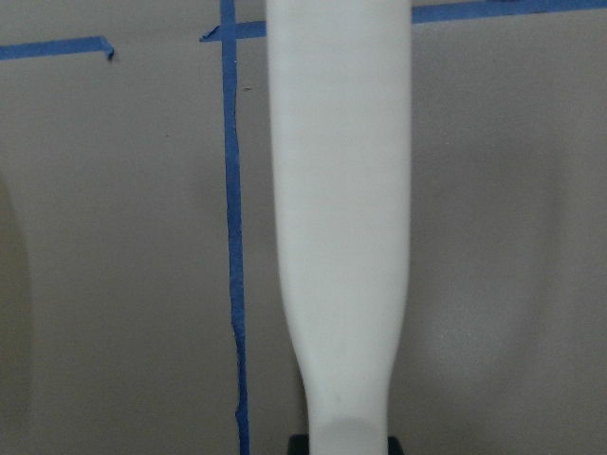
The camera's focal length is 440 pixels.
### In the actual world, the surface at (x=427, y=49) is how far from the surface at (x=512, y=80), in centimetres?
5.5cm

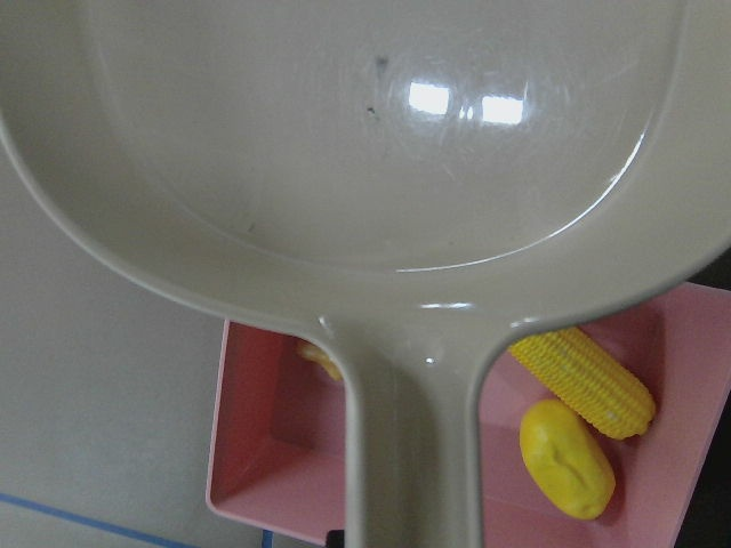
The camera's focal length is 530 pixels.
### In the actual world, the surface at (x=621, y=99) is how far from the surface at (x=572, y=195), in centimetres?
3.4cm

